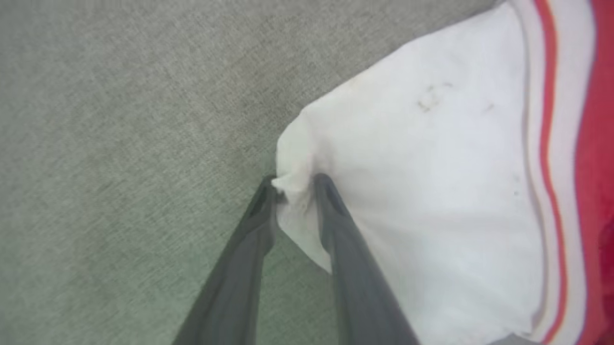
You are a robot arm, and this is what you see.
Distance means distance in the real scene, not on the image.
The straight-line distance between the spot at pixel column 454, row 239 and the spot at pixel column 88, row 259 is 152mm.
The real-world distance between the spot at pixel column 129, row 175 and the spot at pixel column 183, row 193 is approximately 23mm.
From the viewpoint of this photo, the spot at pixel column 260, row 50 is 88mm away.
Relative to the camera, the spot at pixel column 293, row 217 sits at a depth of 92mm.
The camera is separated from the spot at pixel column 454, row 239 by 96mm.
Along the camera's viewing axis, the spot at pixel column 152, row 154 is 91mm out.
